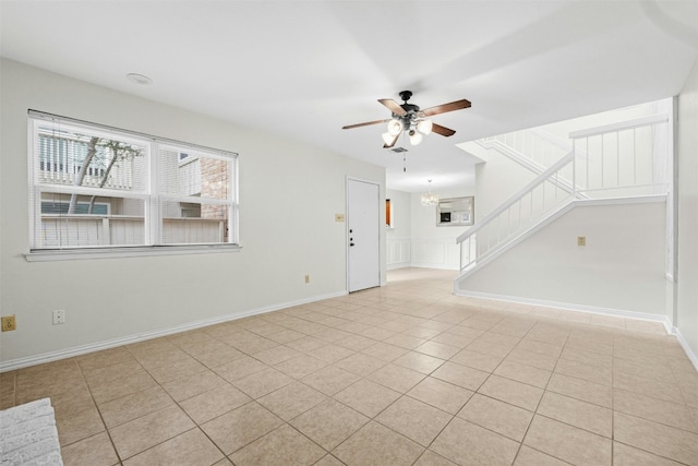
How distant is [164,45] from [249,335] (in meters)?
2.75

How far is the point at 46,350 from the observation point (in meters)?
2.58

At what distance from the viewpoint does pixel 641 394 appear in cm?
203

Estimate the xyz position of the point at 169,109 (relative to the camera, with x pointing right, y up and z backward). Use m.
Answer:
(-2.01, 1.38, -3.32)

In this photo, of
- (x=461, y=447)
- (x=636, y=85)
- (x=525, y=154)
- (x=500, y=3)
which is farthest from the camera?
(x=525, y=154)

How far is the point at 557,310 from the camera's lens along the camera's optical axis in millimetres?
4199

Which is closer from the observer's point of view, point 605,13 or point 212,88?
point 605,13

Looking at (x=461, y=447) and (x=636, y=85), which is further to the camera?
(x=636, y=85)

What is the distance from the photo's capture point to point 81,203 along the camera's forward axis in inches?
110

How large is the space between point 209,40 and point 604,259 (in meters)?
5.10

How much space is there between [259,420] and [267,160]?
3294mm

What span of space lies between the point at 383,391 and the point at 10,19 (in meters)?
3.57

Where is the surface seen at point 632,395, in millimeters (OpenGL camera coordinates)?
(1921, -1103, -2016)

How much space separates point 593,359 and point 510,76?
8.58 ft

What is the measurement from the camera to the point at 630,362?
252cm

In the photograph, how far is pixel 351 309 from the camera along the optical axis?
4.32 metres

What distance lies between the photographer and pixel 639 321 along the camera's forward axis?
3645 millimetres

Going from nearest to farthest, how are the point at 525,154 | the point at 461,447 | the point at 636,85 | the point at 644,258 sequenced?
the point at 461,447 < the point at 636,85 < the point at 644,258 < the point at 525,154

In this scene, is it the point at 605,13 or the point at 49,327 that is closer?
the point at 605,13

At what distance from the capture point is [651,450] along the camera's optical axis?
151 cm

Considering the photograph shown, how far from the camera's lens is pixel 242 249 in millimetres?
3910

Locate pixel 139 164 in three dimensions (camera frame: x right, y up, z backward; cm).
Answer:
(-222, 73, -314)

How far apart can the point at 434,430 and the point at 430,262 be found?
8.10 metres
